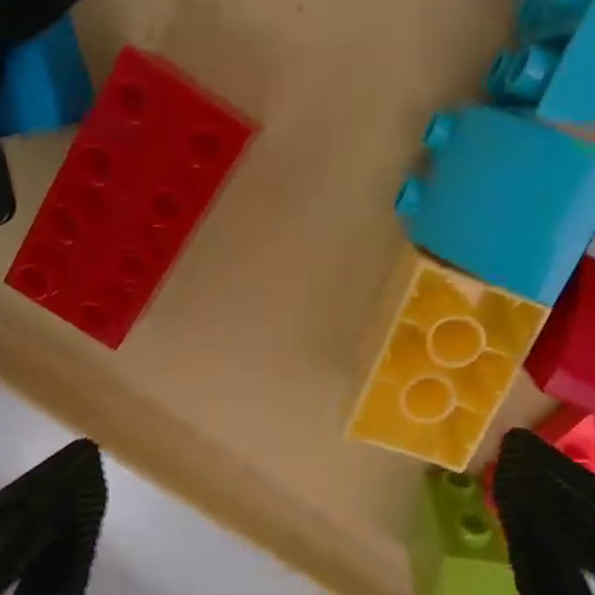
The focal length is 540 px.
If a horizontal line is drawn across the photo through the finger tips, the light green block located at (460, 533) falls below it.
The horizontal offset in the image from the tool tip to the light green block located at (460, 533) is 44 mm right.
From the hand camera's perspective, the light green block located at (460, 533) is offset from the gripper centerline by 58 mm down.
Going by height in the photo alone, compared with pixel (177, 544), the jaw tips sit higher.
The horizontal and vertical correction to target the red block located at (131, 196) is 38 mm left and 33 mm up.
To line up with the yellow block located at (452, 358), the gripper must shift right.
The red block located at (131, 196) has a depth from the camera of 123 mm.
